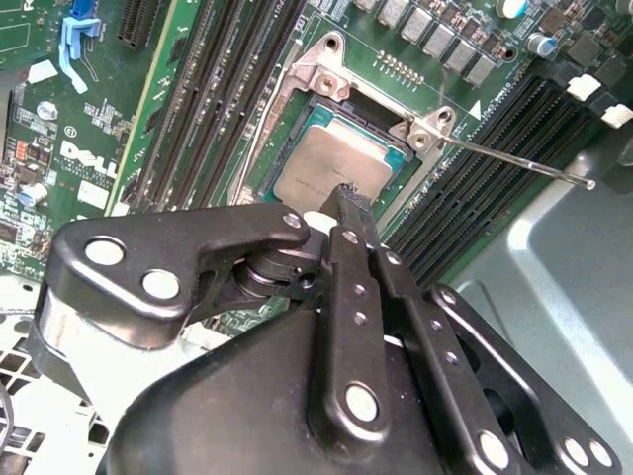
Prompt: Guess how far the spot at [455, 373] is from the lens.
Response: approximately 80 millimetres

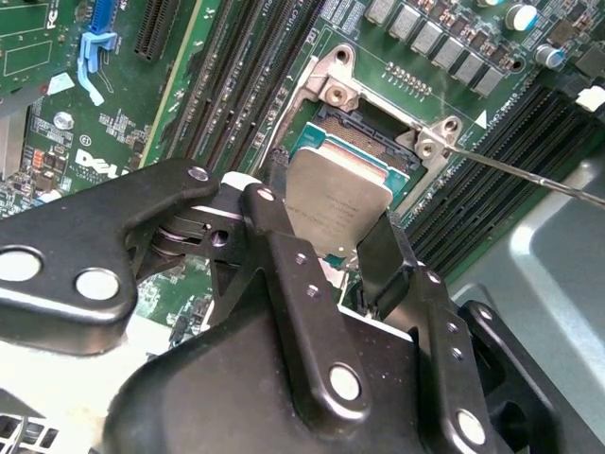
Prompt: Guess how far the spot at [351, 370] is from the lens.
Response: approximately 65 millimetres

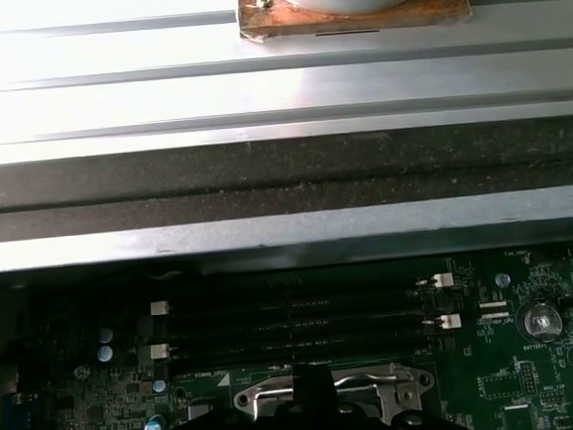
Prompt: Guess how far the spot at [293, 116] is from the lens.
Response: approximately 256 millimetres

